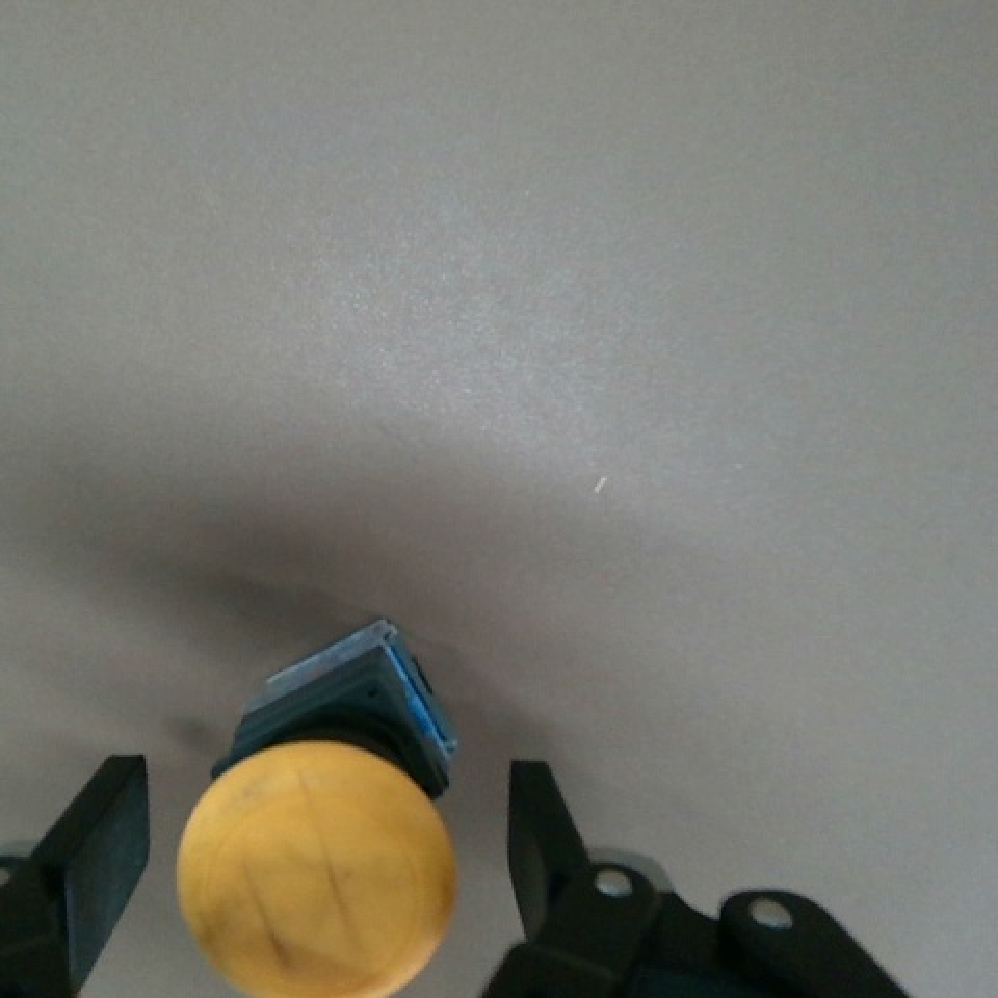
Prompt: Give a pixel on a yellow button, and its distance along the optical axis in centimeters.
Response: 317,872, 10.8cm

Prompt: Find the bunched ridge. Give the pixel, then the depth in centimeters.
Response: No bunched ridge in view, so I can't say.

